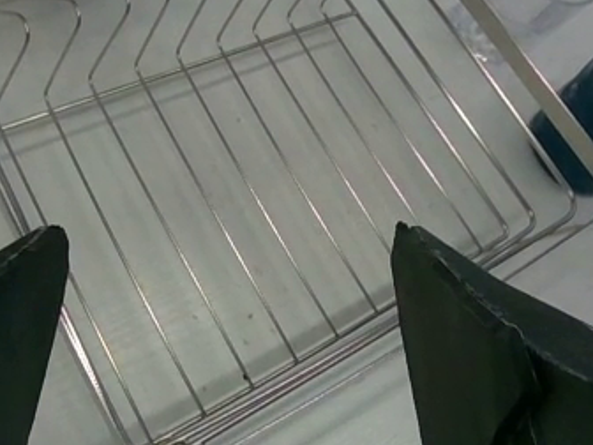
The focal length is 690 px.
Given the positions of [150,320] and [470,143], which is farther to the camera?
[470,143]

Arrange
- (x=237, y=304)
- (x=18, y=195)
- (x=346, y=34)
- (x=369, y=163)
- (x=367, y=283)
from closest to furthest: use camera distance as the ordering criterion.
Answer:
(x=18, y=195) → (x=237, y=304) → (x=367, y=283) → (x=369, y=163) → (x=346, y=34)

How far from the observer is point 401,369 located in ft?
1.423

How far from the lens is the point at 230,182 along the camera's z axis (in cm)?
44.2

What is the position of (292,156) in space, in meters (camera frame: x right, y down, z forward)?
(-0.003, -0.045, 0.465)

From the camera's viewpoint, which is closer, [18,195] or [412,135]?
[18,195]

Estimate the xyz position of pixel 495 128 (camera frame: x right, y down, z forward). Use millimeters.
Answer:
(153, -73, 535)

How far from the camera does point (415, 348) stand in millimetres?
132

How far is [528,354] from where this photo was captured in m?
0.086

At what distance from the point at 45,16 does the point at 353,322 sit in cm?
28.5

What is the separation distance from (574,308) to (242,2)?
12.69 inches

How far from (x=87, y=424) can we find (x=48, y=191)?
13.4 cm

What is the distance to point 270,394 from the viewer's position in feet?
1.297

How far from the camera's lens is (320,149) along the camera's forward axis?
1.554 ft

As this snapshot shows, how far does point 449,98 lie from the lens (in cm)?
50.6

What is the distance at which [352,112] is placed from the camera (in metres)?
0.495

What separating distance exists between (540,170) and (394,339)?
19.5 centimetres

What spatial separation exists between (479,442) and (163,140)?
0.366 metres

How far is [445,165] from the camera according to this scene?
50.2 centimetres

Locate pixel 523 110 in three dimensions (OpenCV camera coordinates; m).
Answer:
(0.181, -0.090, 0.553)

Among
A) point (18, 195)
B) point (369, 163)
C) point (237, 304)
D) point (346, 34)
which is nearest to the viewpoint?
point (18, 195)

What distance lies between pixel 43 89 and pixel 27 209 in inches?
3.33

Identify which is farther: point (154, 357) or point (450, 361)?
point (154, 357)
